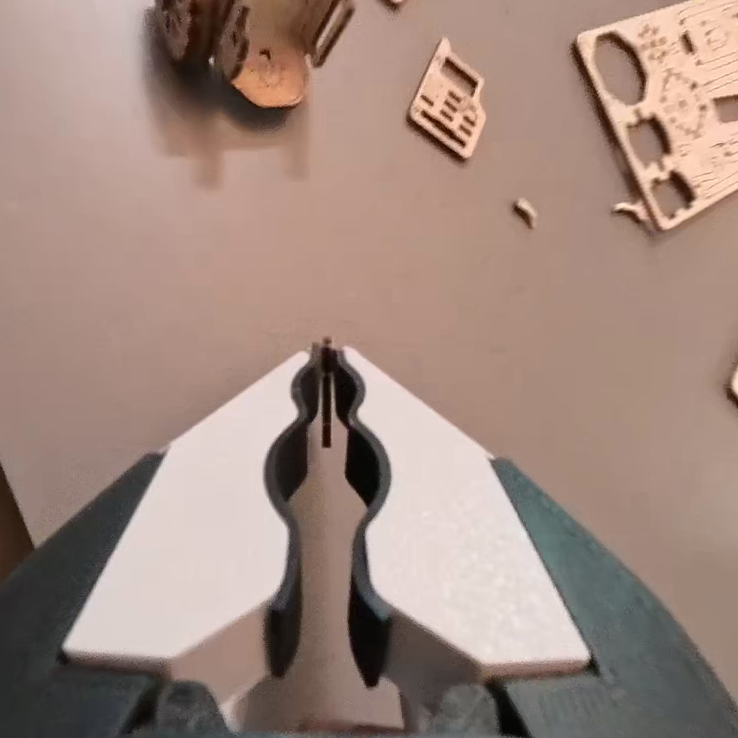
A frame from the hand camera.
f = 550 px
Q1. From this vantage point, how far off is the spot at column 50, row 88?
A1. About 15.1 cm.

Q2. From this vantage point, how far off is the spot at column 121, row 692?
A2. About 5.6 cm.

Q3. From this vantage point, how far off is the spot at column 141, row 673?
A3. About 5.9 cm.

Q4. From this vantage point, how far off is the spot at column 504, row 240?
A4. About 21.8 cm.

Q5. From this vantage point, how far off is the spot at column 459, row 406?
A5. About 19.7 cm.

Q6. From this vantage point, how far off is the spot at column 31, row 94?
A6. About 14.8 cm.

